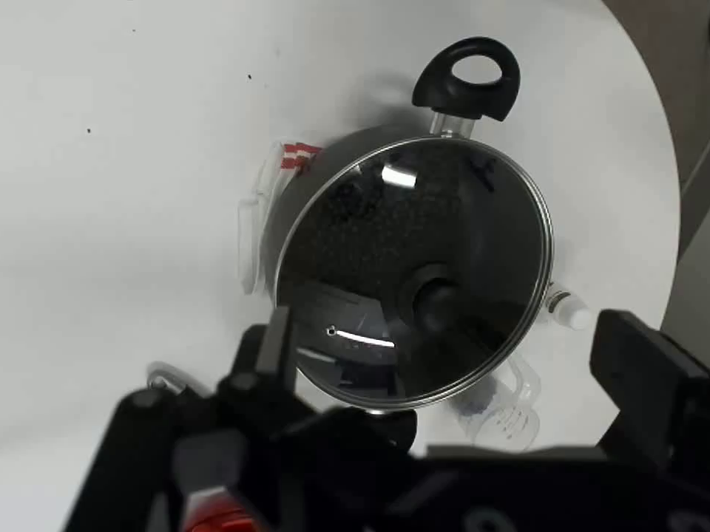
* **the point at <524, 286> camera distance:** 0.511 m.
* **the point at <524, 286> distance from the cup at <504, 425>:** 0.259 m.
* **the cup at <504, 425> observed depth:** 0.690 m.
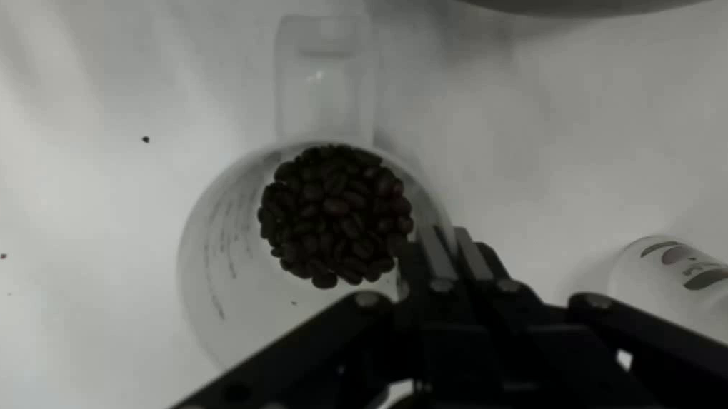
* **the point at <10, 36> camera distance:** 0.222 m.
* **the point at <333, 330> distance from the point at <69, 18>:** 0.194 m.
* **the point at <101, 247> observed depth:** 0.240 m.
